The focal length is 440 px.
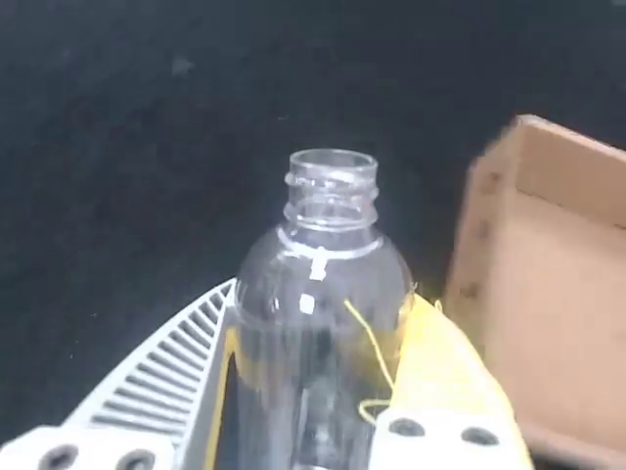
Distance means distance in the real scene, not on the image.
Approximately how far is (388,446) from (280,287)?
44 millimetres

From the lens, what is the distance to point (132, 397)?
8.8 cm

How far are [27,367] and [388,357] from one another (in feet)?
0.595

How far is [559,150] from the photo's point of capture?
0.795 ft

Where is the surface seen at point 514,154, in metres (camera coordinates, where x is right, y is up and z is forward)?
(0.113, 0.040, 0.239)

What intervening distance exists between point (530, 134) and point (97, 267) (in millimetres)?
239

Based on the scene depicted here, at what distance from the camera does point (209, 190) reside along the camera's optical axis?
250 millimetres

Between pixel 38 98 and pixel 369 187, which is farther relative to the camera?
pixel 38 98

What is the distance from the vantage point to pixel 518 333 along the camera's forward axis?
0.779 feet

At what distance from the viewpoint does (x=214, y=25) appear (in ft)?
0.969

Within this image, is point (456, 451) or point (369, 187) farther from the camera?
point (369, 187)

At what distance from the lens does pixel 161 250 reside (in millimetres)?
234

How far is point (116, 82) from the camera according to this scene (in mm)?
269

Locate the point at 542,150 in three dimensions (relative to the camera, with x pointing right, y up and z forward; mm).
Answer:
(132, 43, 246)

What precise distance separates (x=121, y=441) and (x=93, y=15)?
0.292m

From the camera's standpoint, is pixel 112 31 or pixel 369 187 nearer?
pixel 369 187

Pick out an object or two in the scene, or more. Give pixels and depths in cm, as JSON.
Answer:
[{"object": "bottle", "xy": [332, 206], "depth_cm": 10.6}]

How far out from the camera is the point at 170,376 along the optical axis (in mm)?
94
